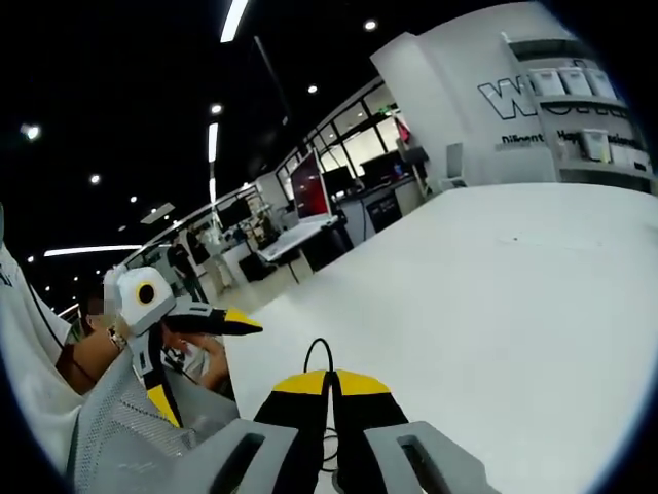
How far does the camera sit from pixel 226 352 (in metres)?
0.42

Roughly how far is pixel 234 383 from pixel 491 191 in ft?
3.45

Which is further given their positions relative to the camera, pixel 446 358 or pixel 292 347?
pixel 292 347

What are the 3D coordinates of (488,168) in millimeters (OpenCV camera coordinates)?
(1446, -873, 1477)

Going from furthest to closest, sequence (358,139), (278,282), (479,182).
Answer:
(358,139) → (278,282) → (479,182)

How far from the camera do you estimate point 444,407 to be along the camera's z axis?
0.527 ft

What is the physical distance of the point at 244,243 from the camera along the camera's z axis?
3698mm

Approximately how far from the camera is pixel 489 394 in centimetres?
14.3

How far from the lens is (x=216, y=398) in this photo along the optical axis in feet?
0.83

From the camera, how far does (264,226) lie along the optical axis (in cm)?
416.6

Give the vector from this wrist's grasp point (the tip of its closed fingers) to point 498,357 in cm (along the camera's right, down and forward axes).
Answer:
(18.2, 4.4, 4.9)

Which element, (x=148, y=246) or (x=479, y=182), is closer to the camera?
(x=479, y=182)

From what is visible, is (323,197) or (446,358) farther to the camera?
(323,197)

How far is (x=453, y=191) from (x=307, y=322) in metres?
0.95

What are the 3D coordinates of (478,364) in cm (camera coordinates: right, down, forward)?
(16.3, 11.3, 18.2)

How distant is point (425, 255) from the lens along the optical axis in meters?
0.47

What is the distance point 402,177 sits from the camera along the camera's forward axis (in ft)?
7.53

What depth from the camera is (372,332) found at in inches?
12.54

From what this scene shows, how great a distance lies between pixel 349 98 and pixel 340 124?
605mm

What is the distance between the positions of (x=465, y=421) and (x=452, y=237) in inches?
17.97

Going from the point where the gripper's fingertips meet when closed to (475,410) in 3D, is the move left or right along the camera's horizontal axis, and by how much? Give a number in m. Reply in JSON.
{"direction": "right", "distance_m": 0.133}

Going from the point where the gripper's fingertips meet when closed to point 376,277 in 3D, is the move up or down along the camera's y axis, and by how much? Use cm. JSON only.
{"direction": "up", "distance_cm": 3.0}

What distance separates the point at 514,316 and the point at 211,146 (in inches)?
156.84

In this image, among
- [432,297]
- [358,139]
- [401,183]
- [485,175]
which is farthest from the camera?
[358,139]

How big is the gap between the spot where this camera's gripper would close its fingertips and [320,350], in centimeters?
21.8

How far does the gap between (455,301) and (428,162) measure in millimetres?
2397

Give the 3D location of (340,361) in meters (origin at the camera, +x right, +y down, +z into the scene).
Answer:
(0.013, 0.140, 0.288)
